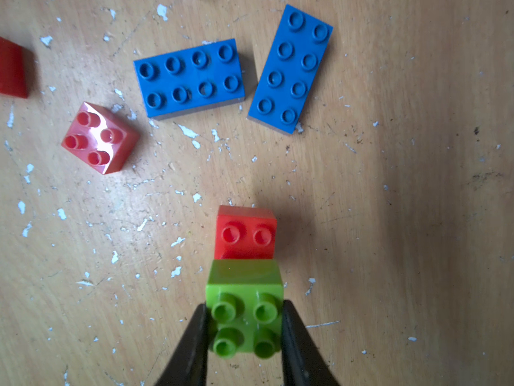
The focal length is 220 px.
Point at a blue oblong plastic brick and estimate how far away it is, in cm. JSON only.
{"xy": [303, 34], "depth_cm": 12.9}
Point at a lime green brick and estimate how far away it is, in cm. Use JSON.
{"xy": [245, 283], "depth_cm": 8.3}
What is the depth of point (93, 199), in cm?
16.4
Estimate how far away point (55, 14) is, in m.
0.141
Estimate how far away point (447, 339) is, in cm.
19.7
